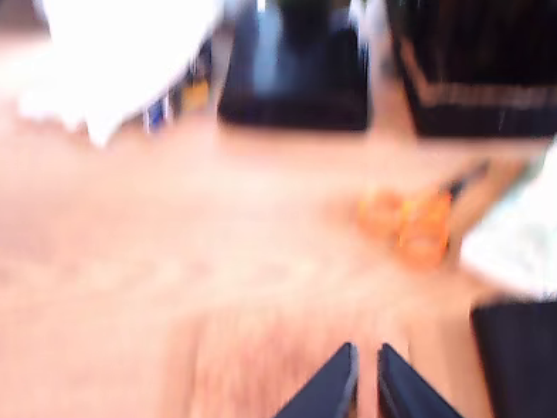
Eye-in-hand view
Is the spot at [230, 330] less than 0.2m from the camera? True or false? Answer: false
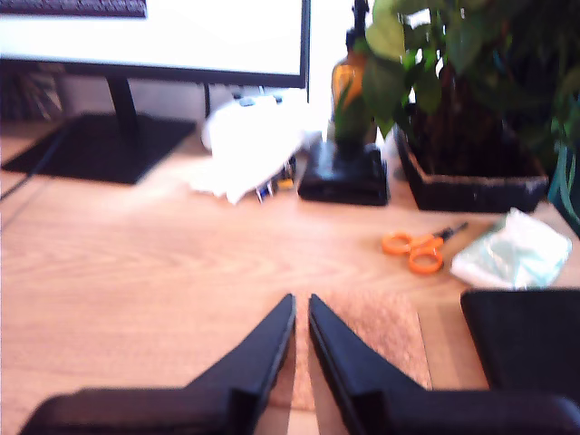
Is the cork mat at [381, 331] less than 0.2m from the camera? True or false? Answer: false
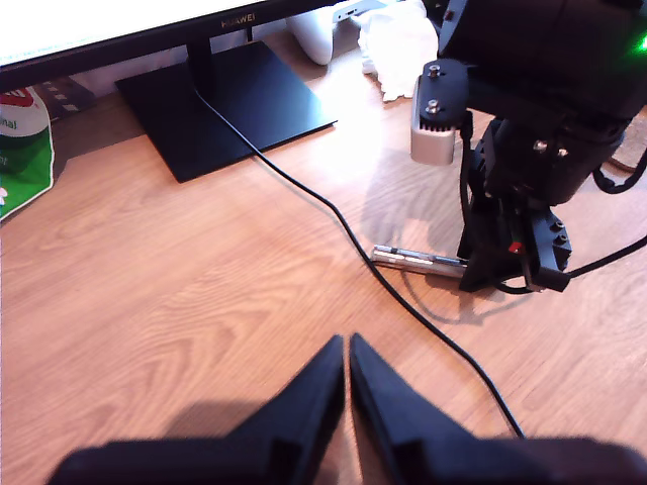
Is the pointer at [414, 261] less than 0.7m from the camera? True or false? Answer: true
